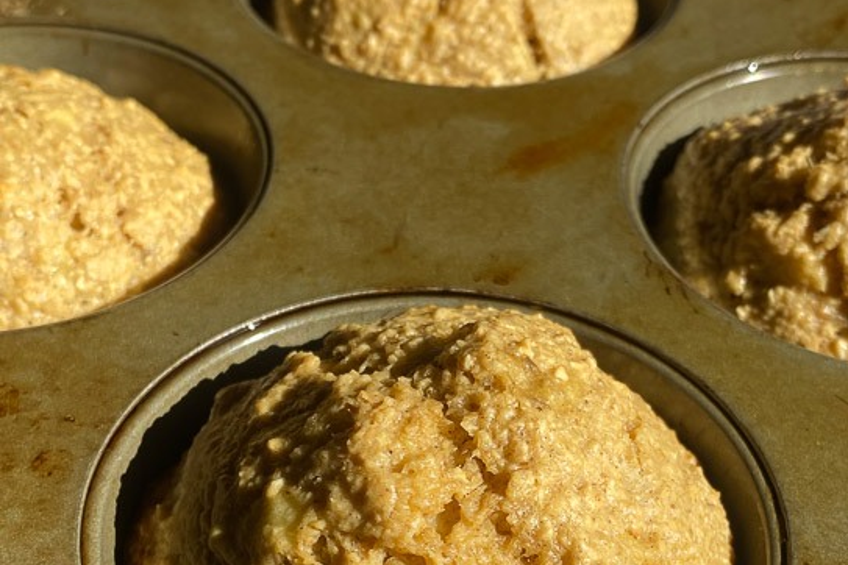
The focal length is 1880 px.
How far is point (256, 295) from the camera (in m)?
0.217
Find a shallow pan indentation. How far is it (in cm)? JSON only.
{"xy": [300, 330], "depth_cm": 21.8}
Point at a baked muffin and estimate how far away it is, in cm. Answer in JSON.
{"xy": [434, 559], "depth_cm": 18.3}
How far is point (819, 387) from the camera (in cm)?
21.1
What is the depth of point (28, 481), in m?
0.198
